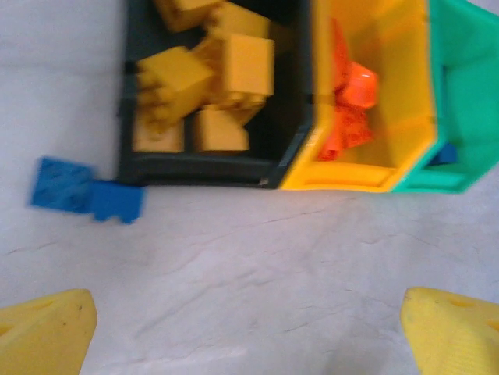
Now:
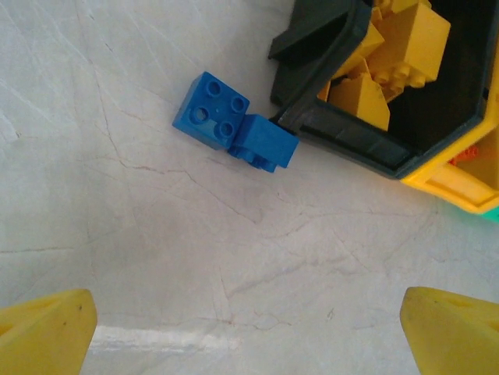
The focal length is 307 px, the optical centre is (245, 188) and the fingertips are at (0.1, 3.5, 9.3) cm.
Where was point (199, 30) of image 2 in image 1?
[37, 114]
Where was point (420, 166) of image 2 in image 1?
[286, 173]
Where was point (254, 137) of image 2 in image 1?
[99, 202]
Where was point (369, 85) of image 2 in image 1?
[214, 115]
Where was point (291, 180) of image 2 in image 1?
[173, 217]
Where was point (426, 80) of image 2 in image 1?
[264, 96]
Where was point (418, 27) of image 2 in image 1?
[235, 56]
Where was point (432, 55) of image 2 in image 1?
[258, 75]
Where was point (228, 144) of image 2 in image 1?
[82, 212]
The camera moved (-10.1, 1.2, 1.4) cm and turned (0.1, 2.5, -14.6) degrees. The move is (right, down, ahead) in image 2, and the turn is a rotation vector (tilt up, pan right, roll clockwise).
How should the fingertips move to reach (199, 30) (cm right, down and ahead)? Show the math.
Match in image 1: (37, 114)
Lens distortion: small
With the camera's turn undone = (37, 114) rotated by (-0.1, -2.5, 14.6) degrees = (44, 59)
Parallax in x = 44 - 199 = -155 px
Pixels from centre = 44 - 245 = -201 px
Depth = (focal length * move right - pixels from centre * move ahead) / parallax = (307 * (-10.1) - (-201) * 1.4) / (-155) = (-3100.7 - (-281.4)) / (-155) = -2819.3 / (-155) = 18.2 cm
Right of the camera = (x - centre x) * depth / focal length = (199 - 245) * 18.2 / 307 = -2.7 cm
Down from the camera = (y - centre y) * depth / focal length = (30 - 188) * 18.2 / 307 = -9.4 cm
From the fingertips = (right, down, depth) - fingertips = (-2.7, -9.4, 18.2) - (0.1, 3.5, 9.3) = (-2.8, -12.9, 8.9) cm
Would closing now pinch that exact spot? no
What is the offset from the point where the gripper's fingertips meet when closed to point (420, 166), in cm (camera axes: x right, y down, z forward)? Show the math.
Match in image 1: (286, 173)
Lens distortion: small
With the camera's turn undone = (286, 173) rotated by (-0.1, -2.5, 14.6) degrees = (275, 183)
Parallax in x = 275 - 420 = -145 px
Pixels from centre = 275 - 245 = 30 px
Depth = (focal length * move right - pixels from centre * move ahead) / parallax = (307 * (-10.1) - 30 * 1.4) / (-145) = (-3100.7 - 42) / (-145) = -3142.7 / (-145) = 21.7 cm
Right of the camera = (x - centre x) * depth / focal length = (420 - 245) * 21.7 / 307 = 12.4 cm
Down from the camera = (y - centre y) * depth / focal length = (166 - 188) * 21.7 / 307 = -1.6 cm
From the fingertips = (right, down, depth) - fingertips = (12.4, -1.6, 21.7) - (0.1, 3.5, 9.3) = (12.3, -5.1, 12.4) cm
Would closing now pinch that exact spot? no
